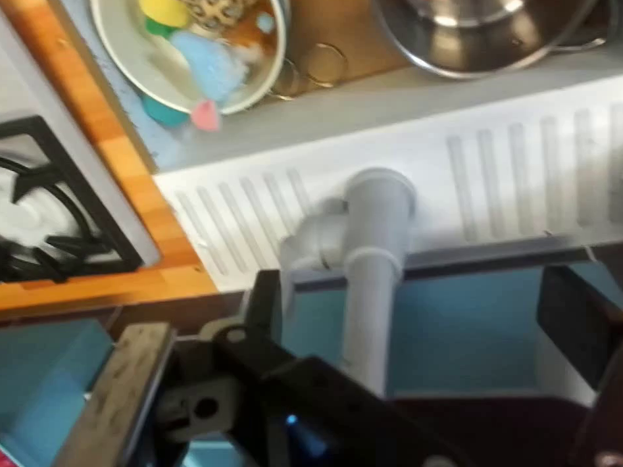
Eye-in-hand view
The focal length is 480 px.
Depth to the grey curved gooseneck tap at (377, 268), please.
Depth: 26.8cm.
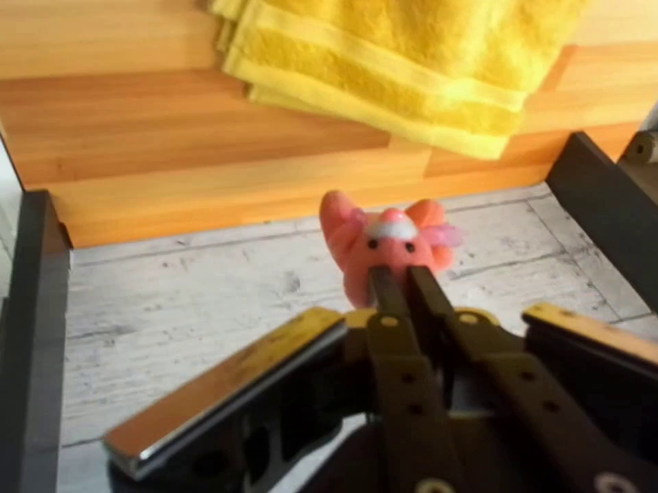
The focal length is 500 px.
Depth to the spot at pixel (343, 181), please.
Depth: 31.2cm.
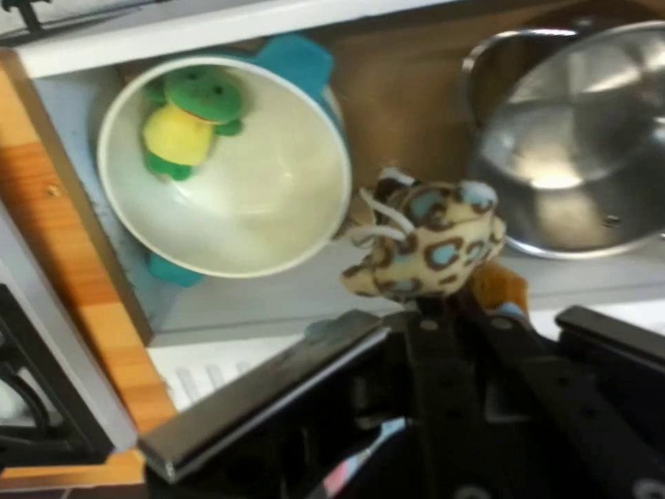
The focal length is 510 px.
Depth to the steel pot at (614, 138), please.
Depth: 27.7cm.
